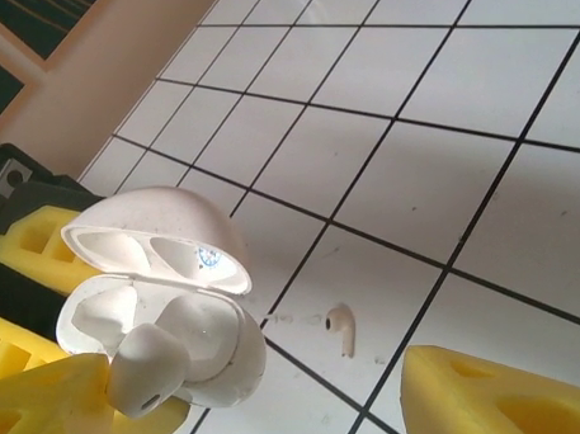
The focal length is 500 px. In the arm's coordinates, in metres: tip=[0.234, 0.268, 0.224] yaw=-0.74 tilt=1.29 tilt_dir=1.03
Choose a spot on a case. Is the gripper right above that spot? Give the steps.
Case: at (234, 354)
Spot straight below the gripper: below the picture
Offset right in the picture ≈ -0.006 m
Offset up in the picture ≈ 0.007 m
Picture right, in the arm's axes = (cos(yaw), sin(yaw)) = (cos(-0.74), sin(-0.74)) = (0.738, -0.674)
Picture up, in the arm's axes = (-sin(yaw), cos(yaw)) = (0.674, 0.738)
Move = offset right · picture right + offset up · picture up = -0.006 · (0.738, -0.674) + 0.007 · (0.674, 0.738) = (0.000, 0.009) m
Goal = tip + move = (0.234, 0.268) + (0.000, 0.009) = (0.234, 0.277) m
Length of the move = √(0.000² + 0.009²) = 0.009 m
Lined up (within 0.02 m)? 0.009 < 0.02, so yes
